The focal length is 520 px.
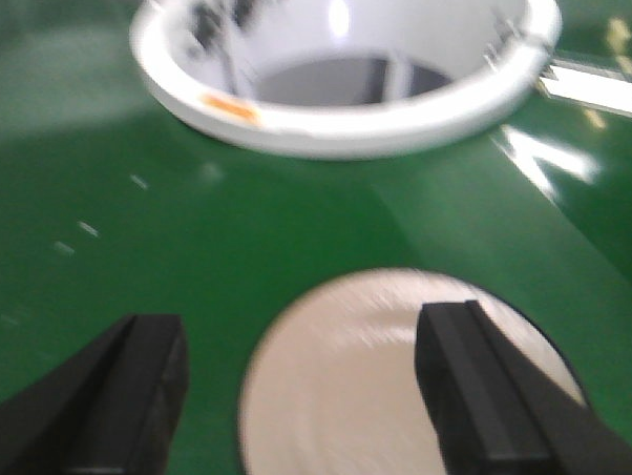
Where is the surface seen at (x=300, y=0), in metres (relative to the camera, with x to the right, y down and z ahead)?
(-0.029, -0.459, 0.981)

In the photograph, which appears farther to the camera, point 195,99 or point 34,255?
point 195,99

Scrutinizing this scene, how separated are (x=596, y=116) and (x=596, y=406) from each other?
359 mm

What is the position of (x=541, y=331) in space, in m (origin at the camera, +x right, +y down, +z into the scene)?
(0.172, 0.072, 0.409)

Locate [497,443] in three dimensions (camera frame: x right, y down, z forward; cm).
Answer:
(2.7, 3.1, 8.1)

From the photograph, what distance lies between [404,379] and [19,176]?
1.414ft

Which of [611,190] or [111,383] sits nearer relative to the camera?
[111,383]

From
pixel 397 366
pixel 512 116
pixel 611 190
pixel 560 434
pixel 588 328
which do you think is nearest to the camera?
pixel 560 434

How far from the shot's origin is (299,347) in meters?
0.37

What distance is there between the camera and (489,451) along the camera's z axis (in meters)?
0.08

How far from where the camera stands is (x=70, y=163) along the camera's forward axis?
1.766 feet

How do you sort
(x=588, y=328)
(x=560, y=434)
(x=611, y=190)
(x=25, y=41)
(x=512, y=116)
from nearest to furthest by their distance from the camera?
(x=560, y=434) < (x=588, y=328) < (x=611, y=190) < (x=512, y=116) < (x=25, y=41)

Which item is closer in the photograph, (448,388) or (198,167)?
(448,388)

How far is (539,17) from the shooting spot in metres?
0.68

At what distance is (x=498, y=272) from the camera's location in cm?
45.3

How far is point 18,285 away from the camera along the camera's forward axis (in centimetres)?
43.9

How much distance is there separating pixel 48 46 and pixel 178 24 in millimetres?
183

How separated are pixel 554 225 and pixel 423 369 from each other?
0.42 meters

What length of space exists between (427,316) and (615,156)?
0.54m

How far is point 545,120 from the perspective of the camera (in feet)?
1.94

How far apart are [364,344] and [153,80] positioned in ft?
1.30

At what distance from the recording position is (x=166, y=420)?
100 millimetres

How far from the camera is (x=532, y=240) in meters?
0.48
